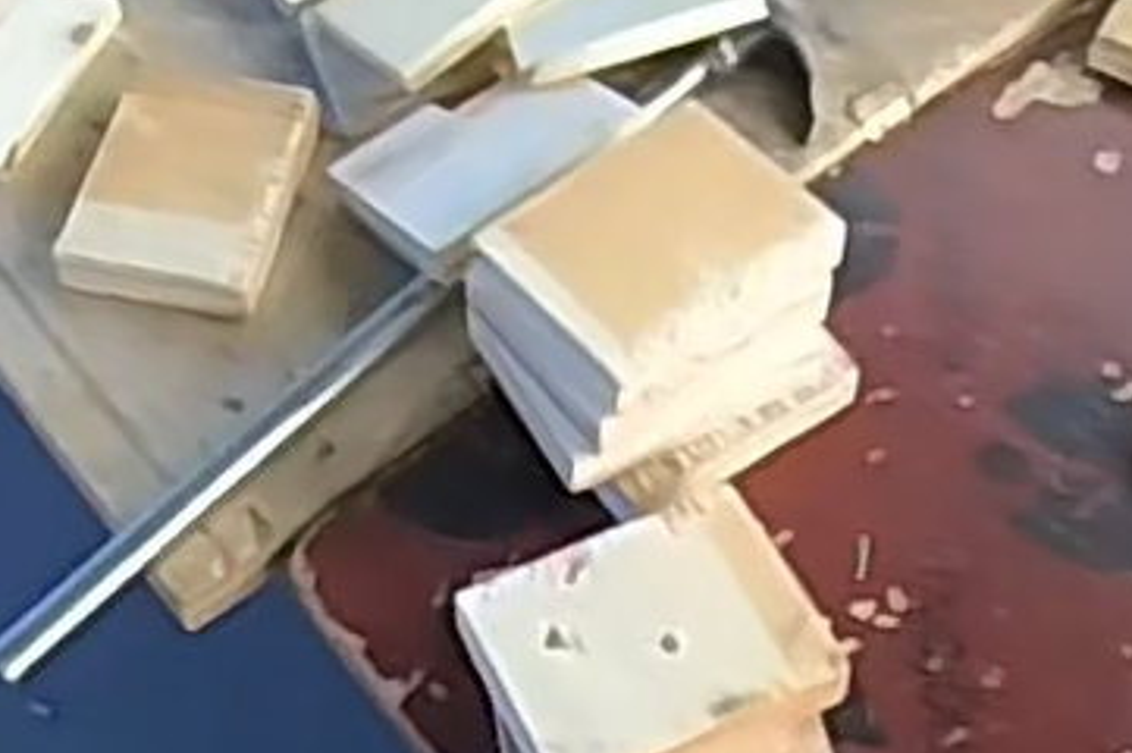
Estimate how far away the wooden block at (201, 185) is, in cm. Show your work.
Edge pixels: (231, 81), (149, 306)
True size ≈ 8.6 cm
Apparent size = sqrt((231 - 149)^2 + (306 - 81)^2) = 239 px
Focal length ≈ 2010 px
Depth = focal length * true size / apparent size = 2010 * 8.6 / 239 = 72.3 cm
